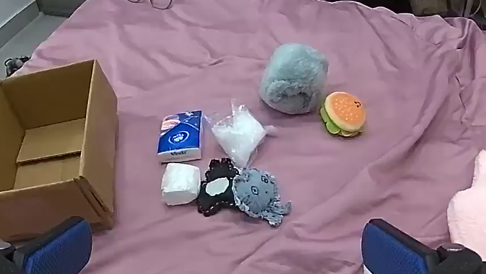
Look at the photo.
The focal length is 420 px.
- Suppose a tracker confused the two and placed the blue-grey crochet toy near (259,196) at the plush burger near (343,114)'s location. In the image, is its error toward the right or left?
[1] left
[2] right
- [2]
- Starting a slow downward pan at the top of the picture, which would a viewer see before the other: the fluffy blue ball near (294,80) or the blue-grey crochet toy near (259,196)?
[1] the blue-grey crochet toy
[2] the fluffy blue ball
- [2]
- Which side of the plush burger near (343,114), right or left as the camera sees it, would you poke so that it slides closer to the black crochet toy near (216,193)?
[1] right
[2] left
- [1]
